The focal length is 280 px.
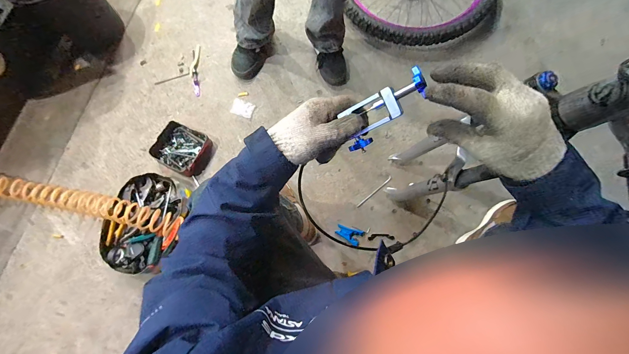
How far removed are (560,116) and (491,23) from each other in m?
0.880

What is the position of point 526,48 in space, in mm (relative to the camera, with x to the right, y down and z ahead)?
(796, -482, 1059)

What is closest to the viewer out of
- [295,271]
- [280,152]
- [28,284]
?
[280,152]

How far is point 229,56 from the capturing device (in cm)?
107.6

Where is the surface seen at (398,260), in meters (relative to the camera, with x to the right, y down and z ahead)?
(0.283, 0.282, 0.951)

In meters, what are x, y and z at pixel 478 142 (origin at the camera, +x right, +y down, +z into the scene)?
(0.188, -0.040, 0.324)

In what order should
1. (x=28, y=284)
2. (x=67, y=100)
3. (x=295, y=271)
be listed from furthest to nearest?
(x=67, y=100), (x=28, y=284), (x=295, y=271)

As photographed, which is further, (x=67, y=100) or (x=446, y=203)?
(x=67, y=100)

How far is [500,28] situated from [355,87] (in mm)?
598

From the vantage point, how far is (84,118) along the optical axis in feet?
3.355

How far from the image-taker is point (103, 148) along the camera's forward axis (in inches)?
39.59

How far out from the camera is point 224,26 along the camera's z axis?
1.106 metres

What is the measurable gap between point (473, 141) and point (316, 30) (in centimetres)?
77.9

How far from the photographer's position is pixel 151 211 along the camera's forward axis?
35.17 inches

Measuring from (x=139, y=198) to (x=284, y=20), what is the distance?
2.835 ft

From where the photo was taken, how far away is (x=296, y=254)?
1.630 feet

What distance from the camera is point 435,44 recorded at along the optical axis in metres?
1.067

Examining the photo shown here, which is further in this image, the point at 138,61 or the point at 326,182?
the point at 138,61

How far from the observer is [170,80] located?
3.488 feet

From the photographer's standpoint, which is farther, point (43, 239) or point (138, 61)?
point (138, 61)

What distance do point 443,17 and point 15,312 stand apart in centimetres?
176.7

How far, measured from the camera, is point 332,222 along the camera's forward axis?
3.065 ft

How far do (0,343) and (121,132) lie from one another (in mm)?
731
